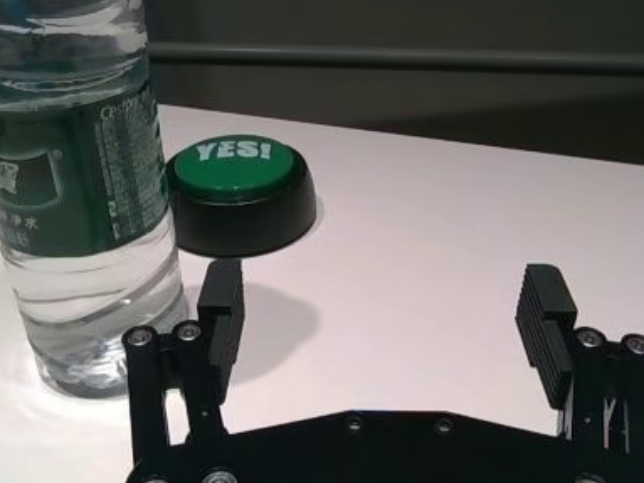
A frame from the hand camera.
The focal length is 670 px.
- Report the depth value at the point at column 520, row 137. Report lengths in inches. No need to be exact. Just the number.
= 39
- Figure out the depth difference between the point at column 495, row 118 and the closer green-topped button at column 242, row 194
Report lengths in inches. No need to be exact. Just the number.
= 25
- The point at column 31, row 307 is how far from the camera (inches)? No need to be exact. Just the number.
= 10
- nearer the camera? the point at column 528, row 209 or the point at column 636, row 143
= point at column 528, row 209
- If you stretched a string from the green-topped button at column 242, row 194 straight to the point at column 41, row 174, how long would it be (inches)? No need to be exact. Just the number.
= 5
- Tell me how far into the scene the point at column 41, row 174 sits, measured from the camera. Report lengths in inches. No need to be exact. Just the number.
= 8
